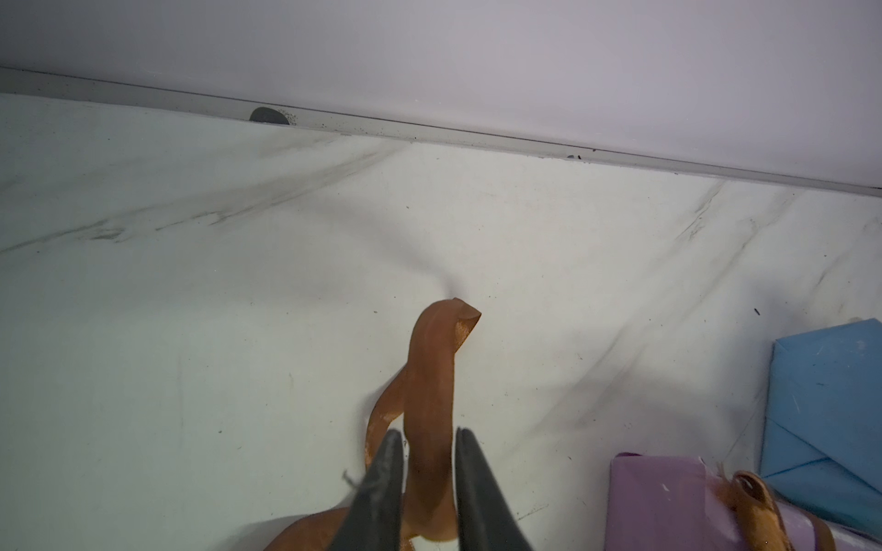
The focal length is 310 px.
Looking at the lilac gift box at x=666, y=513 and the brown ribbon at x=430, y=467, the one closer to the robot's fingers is the brown ribbon.
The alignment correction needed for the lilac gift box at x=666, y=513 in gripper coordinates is 13.2 cm to the right and 10.7 cm down.
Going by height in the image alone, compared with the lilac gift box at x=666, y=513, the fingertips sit higher.
